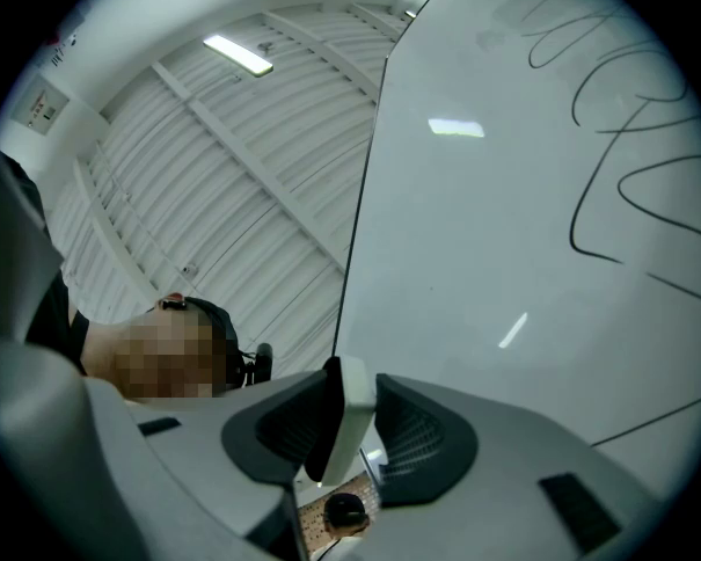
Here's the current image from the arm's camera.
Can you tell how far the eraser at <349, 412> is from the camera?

roughly 9.0 centimeters

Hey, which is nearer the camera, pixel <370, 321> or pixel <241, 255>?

pixel <370, 321>

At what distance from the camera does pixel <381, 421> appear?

roughly 8.6 centimeters

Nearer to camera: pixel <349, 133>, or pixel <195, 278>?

pixel <195, 278>

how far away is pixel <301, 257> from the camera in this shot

roughly 159.7 centimeters

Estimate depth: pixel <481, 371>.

roughly 9.8 centimeters

